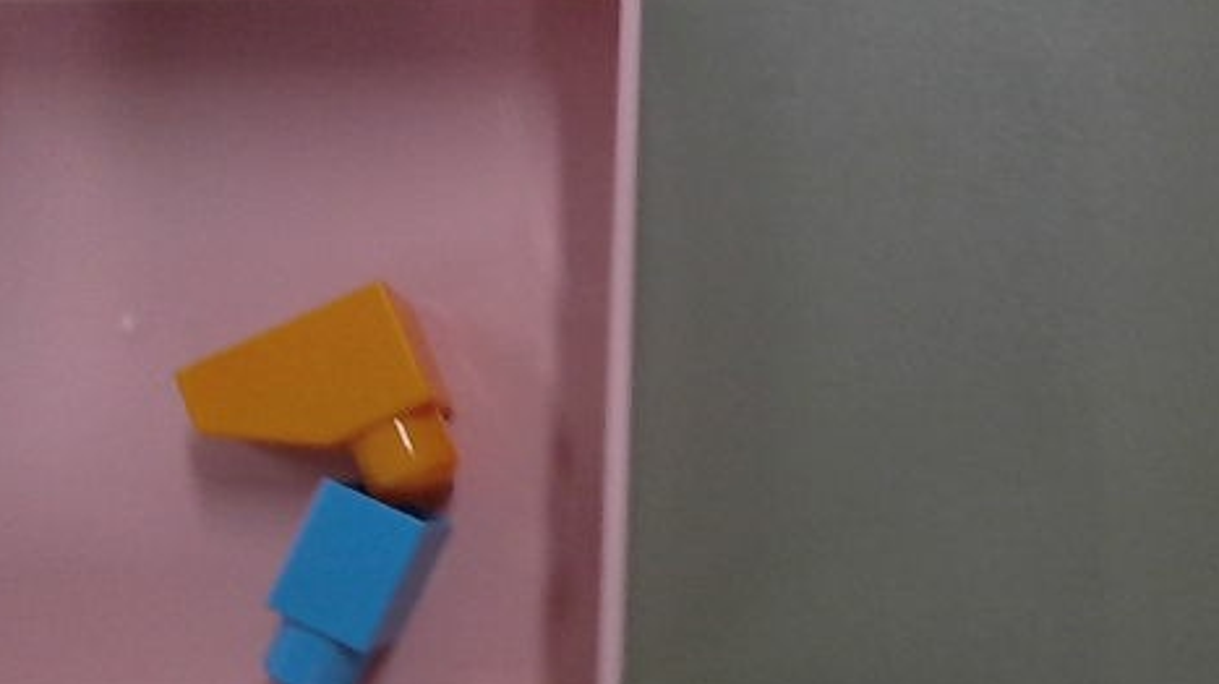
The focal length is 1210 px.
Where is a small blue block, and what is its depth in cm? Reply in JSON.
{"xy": [353, 575], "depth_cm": 32.5}
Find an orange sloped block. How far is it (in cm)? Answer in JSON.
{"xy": [340, 377], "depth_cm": 33.4}
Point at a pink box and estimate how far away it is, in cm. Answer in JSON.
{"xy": [225, 45], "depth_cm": 38.7}
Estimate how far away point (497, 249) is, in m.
0.371
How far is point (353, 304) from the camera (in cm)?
33.8
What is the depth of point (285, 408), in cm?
33.4
